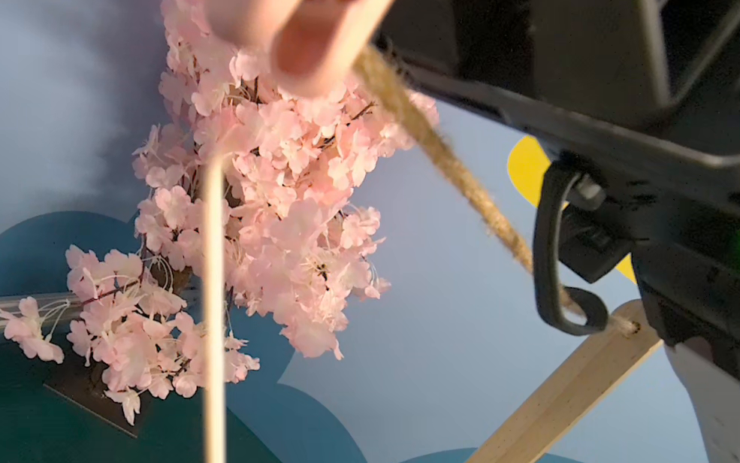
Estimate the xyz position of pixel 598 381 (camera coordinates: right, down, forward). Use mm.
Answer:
(125, 83, 325)

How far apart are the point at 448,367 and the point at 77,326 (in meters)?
0.52

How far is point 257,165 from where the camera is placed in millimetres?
497

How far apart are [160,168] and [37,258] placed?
192mm

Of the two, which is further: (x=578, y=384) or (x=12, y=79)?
(x=12, y=79)

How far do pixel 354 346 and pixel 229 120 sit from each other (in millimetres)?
399

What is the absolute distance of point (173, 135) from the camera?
0.53 m

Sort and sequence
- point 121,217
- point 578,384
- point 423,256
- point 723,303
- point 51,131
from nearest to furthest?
1. point 723,303
2. point 578,384
3. point 51,131
4. point 121,217
5. point 423,256

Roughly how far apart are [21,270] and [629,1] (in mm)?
615

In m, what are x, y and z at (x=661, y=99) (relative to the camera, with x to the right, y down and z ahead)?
(0.039, -0.016, 0.092)

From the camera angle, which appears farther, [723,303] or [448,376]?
[448,376]

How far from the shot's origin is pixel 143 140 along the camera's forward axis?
58.0cm

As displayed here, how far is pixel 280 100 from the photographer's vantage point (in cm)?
48.3

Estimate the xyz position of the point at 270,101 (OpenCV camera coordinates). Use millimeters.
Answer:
(-94, -110, 487)

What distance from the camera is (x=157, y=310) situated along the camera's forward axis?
42.1cm

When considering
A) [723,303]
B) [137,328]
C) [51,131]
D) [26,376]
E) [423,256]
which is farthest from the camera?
[423,256]

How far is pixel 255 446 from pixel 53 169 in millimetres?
473

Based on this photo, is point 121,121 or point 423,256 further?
point 423,256

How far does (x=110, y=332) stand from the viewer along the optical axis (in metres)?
0.37

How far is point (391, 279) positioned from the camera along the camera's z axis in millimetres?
753

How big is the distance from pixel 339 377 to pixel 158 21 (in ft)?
1.66

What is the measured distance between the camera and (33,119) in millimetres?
447

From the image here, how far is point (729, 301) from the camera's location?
0.705 feet
